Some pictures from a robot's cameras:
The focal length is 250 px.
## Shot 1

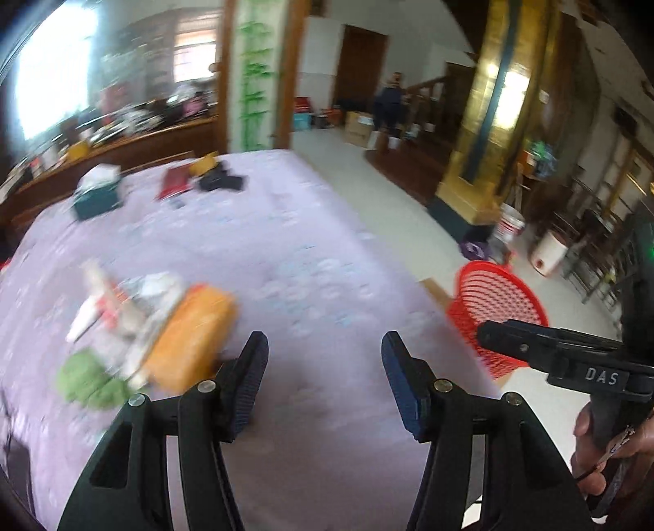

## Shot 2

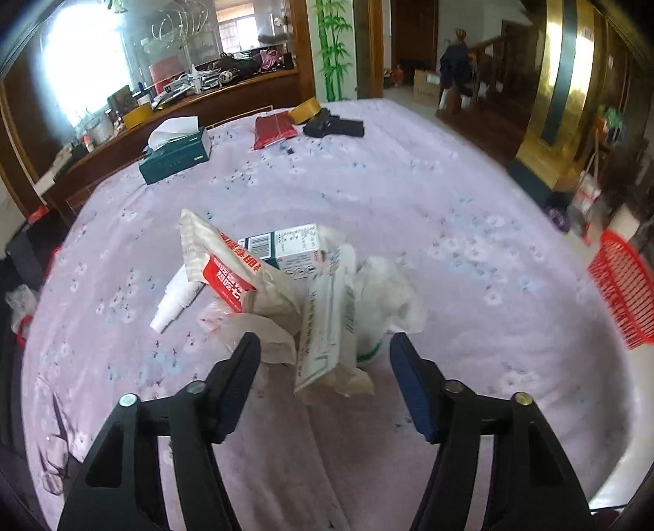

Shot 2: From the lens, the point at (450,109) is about 2295 mm away.
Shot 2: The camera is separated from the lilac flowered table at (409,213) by 278 mm.
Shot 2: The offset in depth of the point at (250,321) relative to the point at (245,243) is -70 mm.
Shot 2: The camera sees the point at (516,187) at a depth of 304 mm.
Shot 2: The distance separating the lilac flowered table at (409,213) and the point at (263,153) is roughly 278 mm.
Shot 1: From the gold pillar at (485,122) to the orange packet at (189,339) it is 2057 mm.
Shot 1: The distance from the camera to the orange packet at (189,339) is 192 mm.
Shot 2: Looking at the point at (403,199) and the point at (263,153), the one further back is the point at (263,153).
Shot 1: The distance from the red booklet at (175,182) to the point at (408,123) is 3233 mm.
